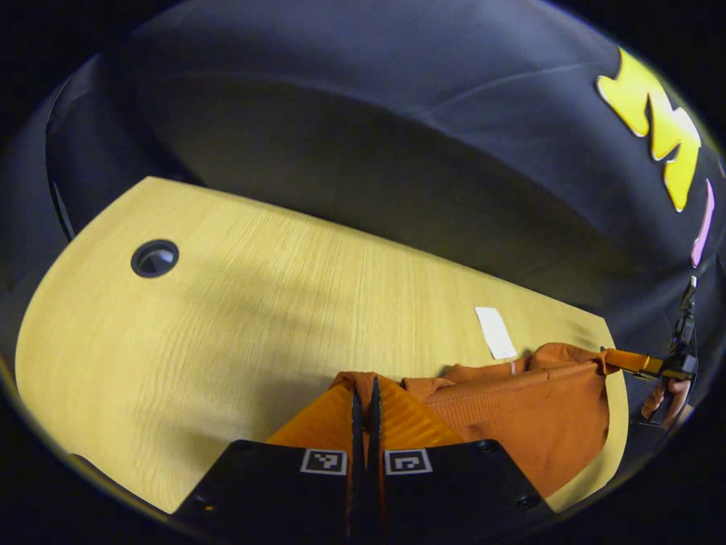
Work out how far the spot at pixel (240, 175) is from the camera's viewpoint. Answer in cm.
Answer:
28.3 centimeters.
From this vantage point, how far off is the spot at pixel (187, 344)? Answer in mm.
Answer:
165 millimeters.
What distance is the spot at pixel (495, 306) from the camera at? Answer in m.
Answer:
0.331 meters.
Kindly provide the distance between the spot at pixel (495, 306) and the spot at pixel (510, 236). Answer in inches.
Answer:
4.5 inches.
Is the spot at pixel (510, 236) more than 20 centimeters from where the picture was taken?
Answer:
Yes.
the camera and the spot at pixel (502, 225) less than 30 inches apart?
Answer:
Yes.
